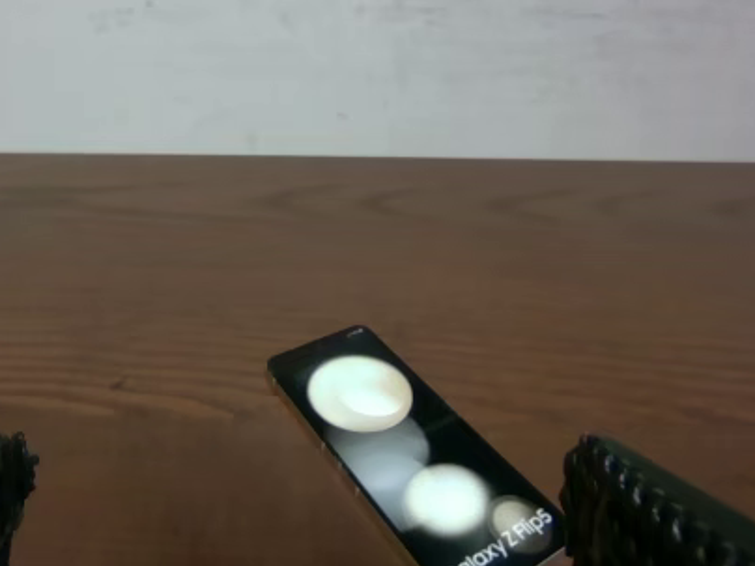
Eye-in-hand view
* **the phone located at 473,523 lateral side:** Right.
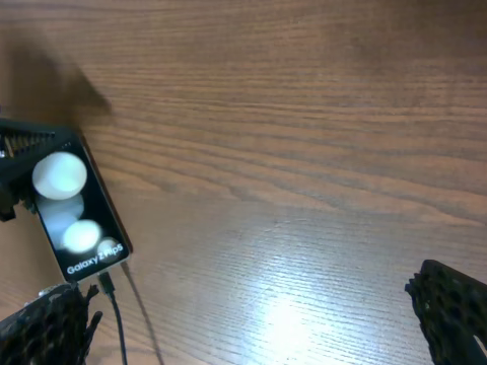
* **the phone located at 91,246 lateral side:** Left.
